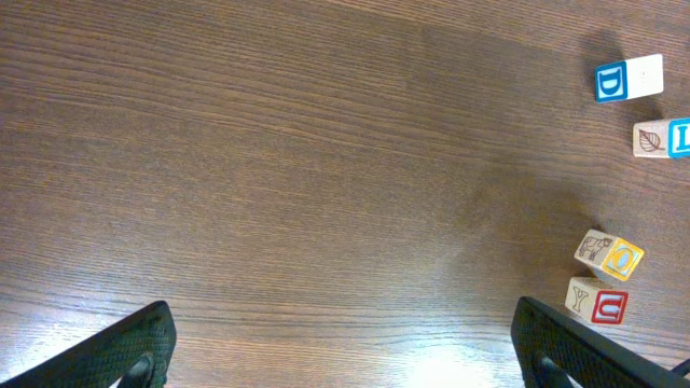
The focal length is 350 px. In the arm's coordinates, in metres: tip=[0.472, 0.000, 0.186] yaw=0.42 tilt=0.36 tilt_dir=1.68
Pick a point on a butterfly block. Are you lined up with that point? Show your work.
Butterfly block: at (605, 252)
Spot straight below the gripper: (317, 208)
Error right in the image ≈ 0.241 m
Error up in the image ≈ -0.036 m
Image right, in the arm's axes = (cos(yaw), sin(yaw)) = (cos(0.42), sin(0.42)) = (0.913, 0.408)
Image up, in the arm's axes = (-sin(yaw), cos(yaw)) = (-0.408, 0.913)
Move = error right × image right + error up × image up = 0.241 × (0.913, 0.408) + (-0.036) × (-0.408, 0.913) = (0.235, 0.065) m
Target = tip + move = (0.472, 0.000) + (0.235, 0.065) = (0.707, 0.065) m
Length of the move = √(0.235² + 0.065²) = 0.244 m
Lined up (within 0.02 m)? 0.244 ≥ 0.02, so no
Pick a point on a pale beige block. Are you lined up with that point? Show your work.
Pale beige block: at (650, 130)
Spot straight below the gripper: (317, 208)
Error right in the image ≈ 0.280 m
Error up in the image ≈ 0.067 m
Image right, in the arm's axes = (cos(yaw), sin(yaw)) = (cos(0.42), sin(0.42)) = (0.913, 0.408)
Image up, in the arm's axes = (-sin(yaw), cos(yaw)) = (-0.408, 0.913)
Move = error right × image right + error up × image up = 0.280 × (0.913, 0.408) + 0.067 × (-0.408, 0.913) = (0.228, 0.175) m
Target = tip + move = (0.472, 0.000) + (0.228, 0.175) = (0.700, 0.175) m
Length of the move = √(0.228² + 0.175²) = 0.287 m
Lined up (within 0.02 m)? 0.287 ≥ 0.02, so no
